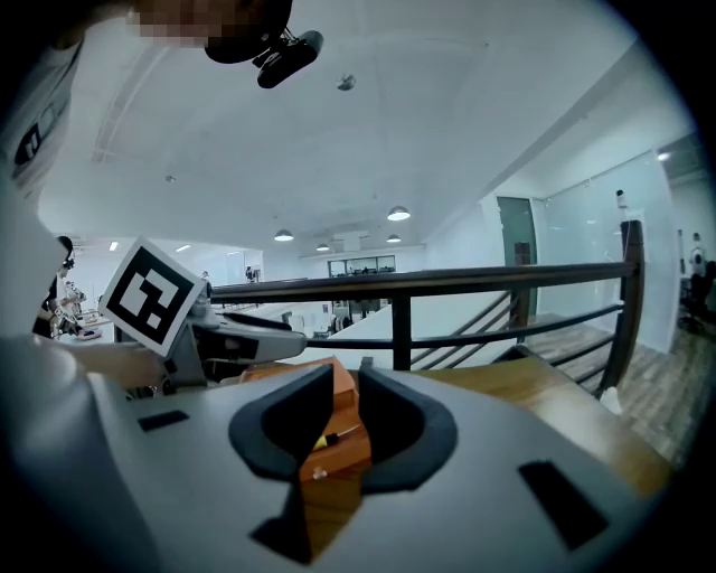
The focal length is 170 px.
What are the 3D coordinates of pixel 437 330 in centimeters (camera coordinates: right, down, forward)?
(104.3, 52.8, 184.4)

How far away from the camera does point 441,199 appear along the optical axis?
3315 millimetres

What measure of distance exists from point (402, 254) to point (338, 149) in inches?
184.45

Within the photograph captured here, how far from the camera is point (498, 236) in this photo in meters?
2.379

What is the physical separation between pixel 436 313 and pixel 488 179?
1943 millimetres

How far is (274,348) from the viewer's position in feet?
0.518

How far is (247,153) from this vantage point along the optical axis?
2.236m

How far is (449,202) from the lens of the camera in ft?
9.883

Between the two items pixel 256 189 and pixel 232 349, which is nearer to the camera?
pixel 232 349

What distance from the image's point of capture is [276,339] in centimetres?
15.8

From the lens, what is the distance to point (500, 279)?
1.335 ft

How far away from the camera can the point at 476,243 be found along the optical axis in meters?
2.872

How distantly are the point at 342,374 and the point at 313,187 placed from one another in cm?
436.1

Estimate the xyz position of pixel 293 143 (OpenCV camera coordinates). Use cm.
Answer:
(-97.2, -244.6, 229.7)

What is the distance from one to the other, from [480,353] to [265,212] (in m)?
5.680

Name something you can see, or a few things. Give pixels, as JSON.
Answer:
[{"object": "box", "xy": [341, 447]}]

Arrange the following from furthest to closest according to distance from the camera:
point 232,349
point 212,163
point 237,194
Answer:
point 237,194, point 212,163, point 232,349

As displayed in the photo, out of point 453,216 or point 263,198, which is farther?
point 263,198
